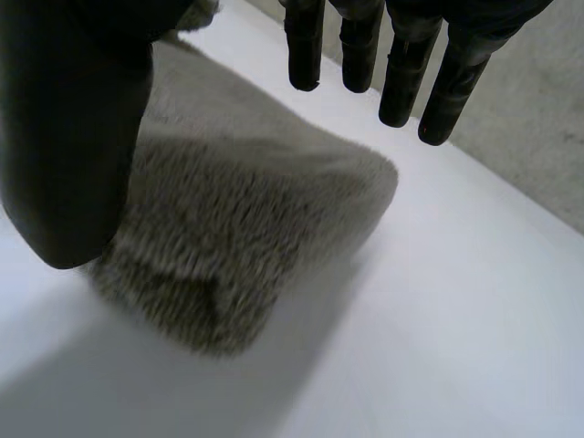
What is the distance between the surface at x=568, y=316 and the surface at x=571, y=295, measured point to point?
I'd say 5.6 cm.

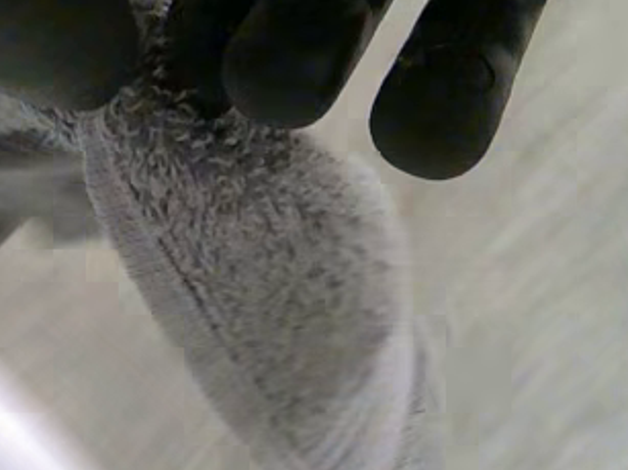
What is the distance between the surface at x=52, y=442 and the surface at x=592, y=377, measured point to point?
I'd say 43.9 cm.

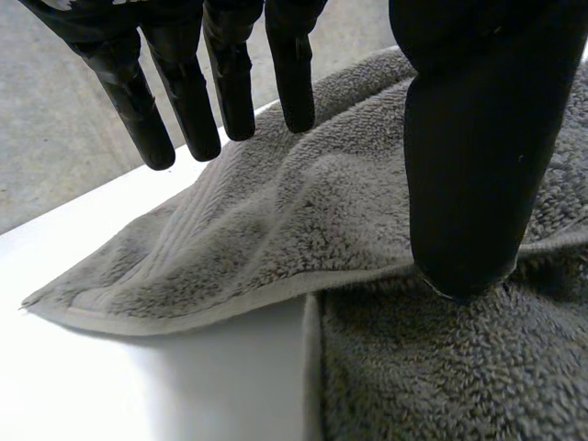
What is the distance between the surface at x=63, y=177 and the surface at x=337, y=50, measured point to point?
I'd say 59.7 cm.

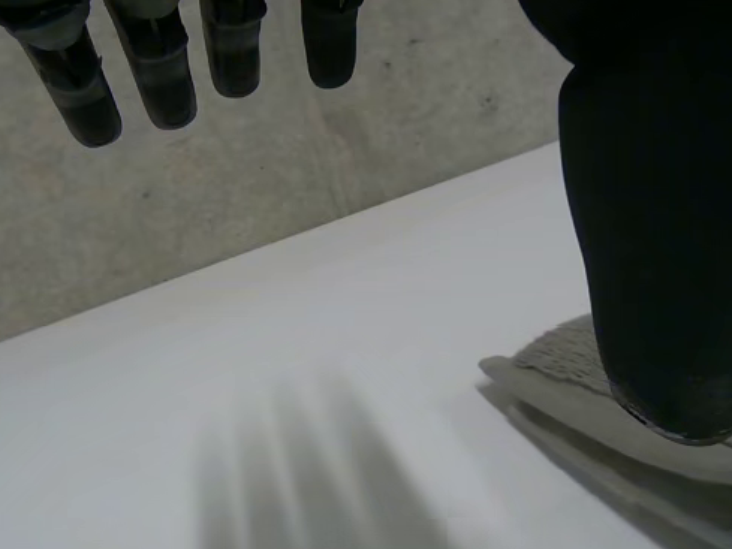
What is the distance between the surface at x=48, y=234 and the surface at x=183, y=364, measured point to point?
I'd say 31.7 cm.

